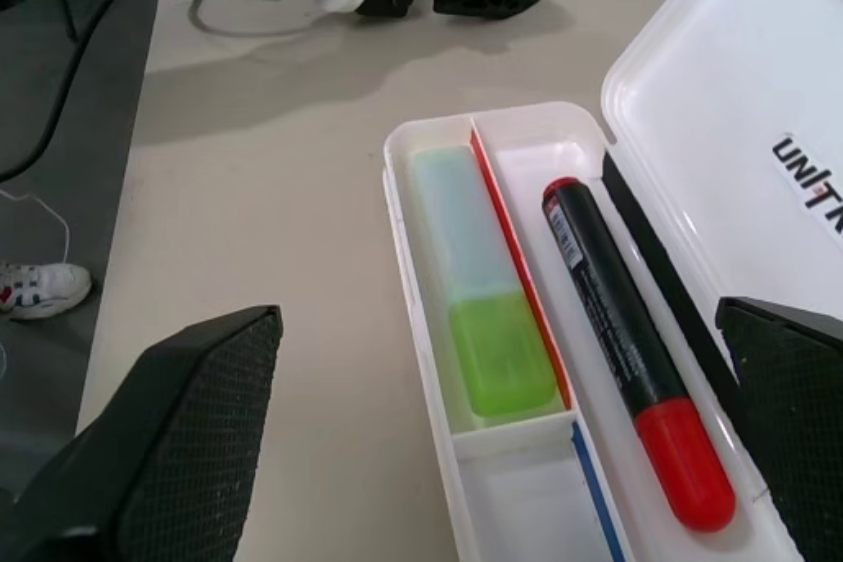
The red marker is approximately 0.017m in width.
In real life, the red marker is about 0.129m long.
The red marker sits 0.199m from the camera.
